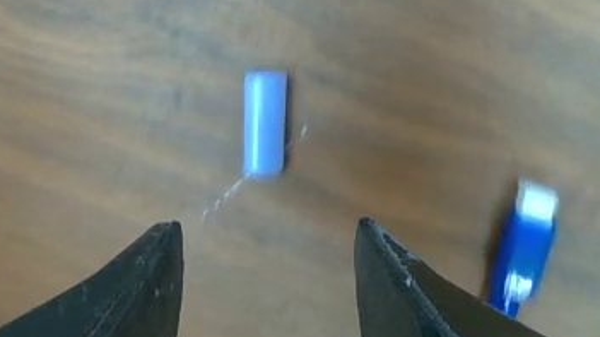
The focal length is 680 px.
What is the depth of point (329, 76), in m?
0.203
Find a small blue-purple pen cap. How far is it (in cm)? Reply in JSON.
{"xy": [525, 242], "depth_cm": 18.5}
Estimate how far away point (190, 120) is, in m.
0.216
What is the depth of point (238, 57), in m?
0.208
